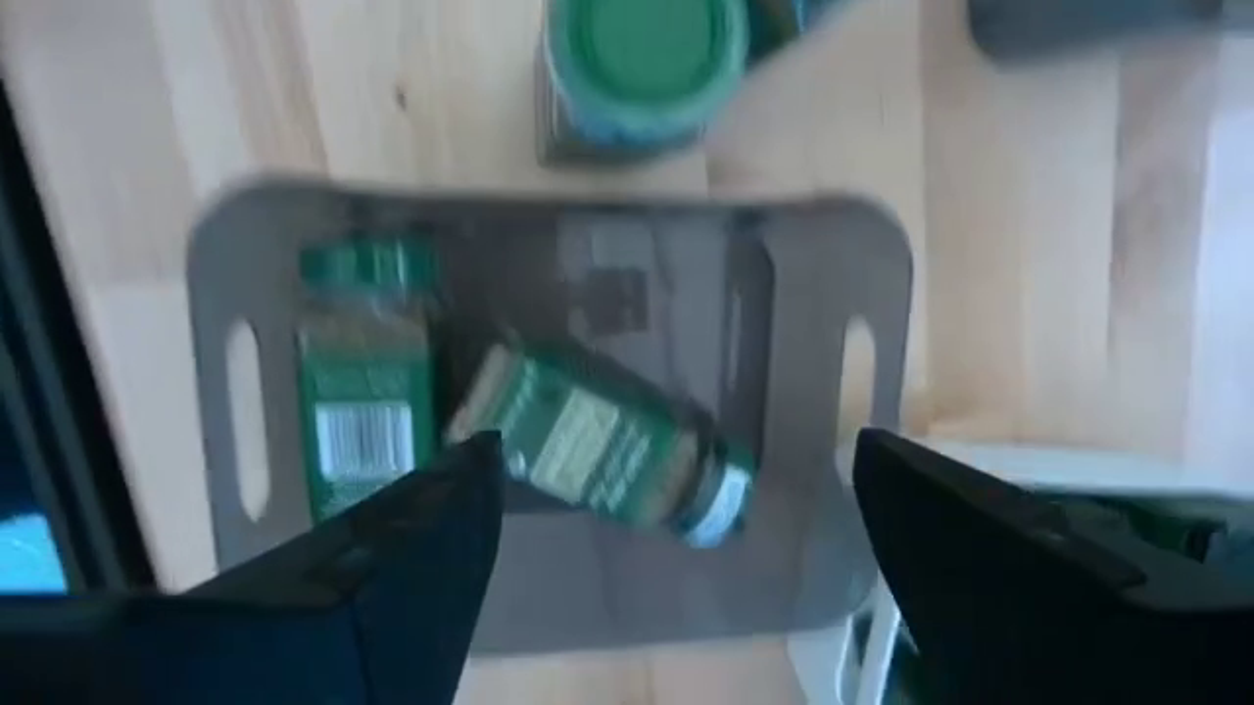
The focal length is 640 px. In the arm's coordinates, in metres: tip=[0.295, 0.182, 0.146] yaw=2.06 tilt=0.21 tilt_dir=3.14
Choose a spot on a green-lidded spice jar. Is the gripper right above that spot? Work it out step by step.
Green-lidded spice jar: at (363, 339)
Spot straight below the gripper: (615, 333)
Gap right in the picture ≈ -0.085 m
Gap up in the picture ≈ 0.006 m
Picture right, in the arm's axes = (cos(yaw), sin(yaw)) = (cos(2.06), sin(2.06)) = (-0.470, 0.883)
Picture up, in the arm's axes = (-sin(yaw), cos(yaw)) = (-0.883, -0.470)
Move = gap right * picture right + gap up * picture up = -0.085 * (-0.470, 0.883) + 0.006 * (-0.883, -0.470) = (0.035, -0.078) m
Goal = tip + move = (0.295, 0.182) + (0.035, -0.078) = (0.330, 0.104) m
Distance to move = sqrt(0.035^2 + (-0.078)^2) = 0.085 m
Lined up (within 0.02 m)? 0.085 >= 0.02, so no
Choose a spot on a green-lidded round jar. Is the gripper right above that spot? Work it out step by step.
Green-lidded round jar: at (641, 57)
Spot straight below the gripper: (615, 333)
Gap right in the picture ≈ -0.003 m
Gap up in the picture ≈ 0.077 m
Picture right, in the arm's axes = (cos(yaw), sin(yaw)) = (cos(2.06), sin(2.06)) = (-0.470, 0.883)
Picture up, in the arm's axes = (-sin(yaw), cos(yaw)) = (-0.883, -0.470)
Move = gap right * picture right + gap up * picture up = -0.003 * (-0.470, 0.883) + 0.077 * (-0.883, -0.470) = (-0.067, -0.039) m
Goal = tip + move = (0.295, 0.182) + (-0.067, -0.039) = (0.228, 0.143) m
Distance to move = sqrt((-0.067)^2 + (-0.039)^2) = 0.078 m
Lined up (within 0.02 m)? 0.078 >= 0.02, so no
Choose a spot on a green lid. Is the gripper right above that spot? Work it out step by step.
Green lid: at (388, 265)
Spot straight below the gripper: (615, 333)
Gap right in the picture ≈ -0.080 m
Gap up in the picture ≈ 0.029 m
Picture right, in the arm's axes = (cos(yaw), sin(yaw)) = (cos(2.06), sin(2.06)) = (-0.470, 0.883)
Picture up, in the arm's axes = (-sin(yaw), cos(yaw)) = (-0.883, -0.470)
Move = gap right * picture right + gap up * picture up = -0.080 * (-0.470, 0.883) + 0.029 * (-0.883, -0.470) = (0.012, -0.084) m
Goal = tip + move = (0.295, 0.182) + (0.012, -0.084) = (0.307, 0.098) m
Distance to move = sqrt(0.012^2 + (-0.084)^2) = 0.085 m
Lined up (within 0.02 m)? 0.085 >= 0.02, so no
